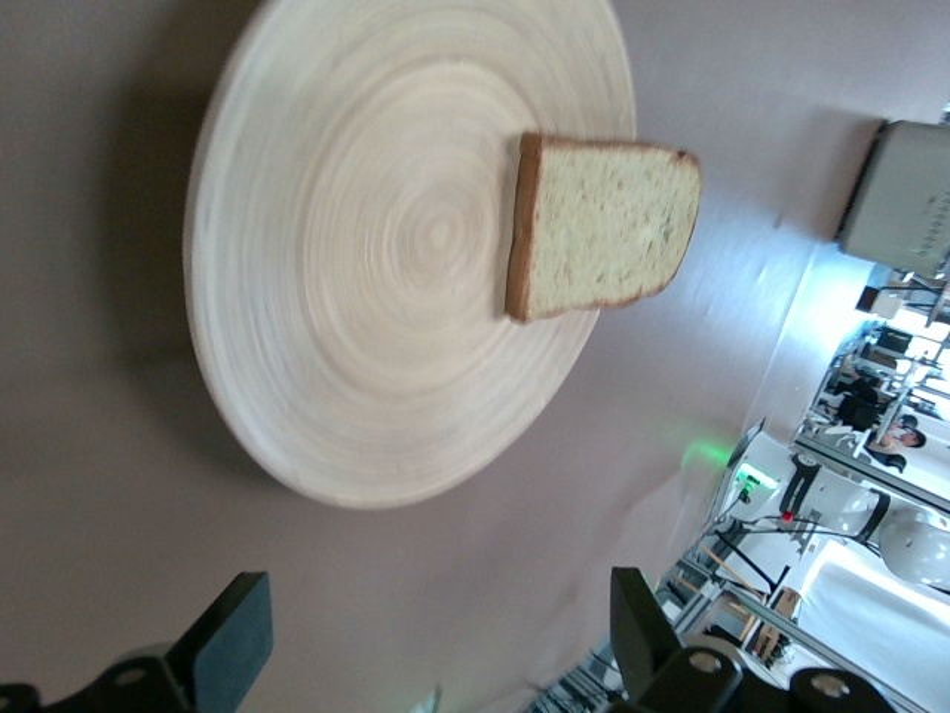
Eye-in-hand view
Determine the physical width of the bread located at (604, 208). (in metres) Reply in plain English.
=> Measured across, the bread located at (604, 208) comes to 0.109 metres.
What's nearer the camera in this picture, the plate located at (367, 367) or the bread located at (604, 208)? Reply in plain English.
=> Weighing the plate located at (367, 367) against the bread located at (604, 208) for camera distance, the nearer is the plate.
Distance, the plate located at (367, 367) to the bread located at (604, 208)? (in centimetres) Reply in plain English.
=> The actual distance between the plate located at (367, 367) and the bread located at (604, 208) is close to 18.2 centimetres.
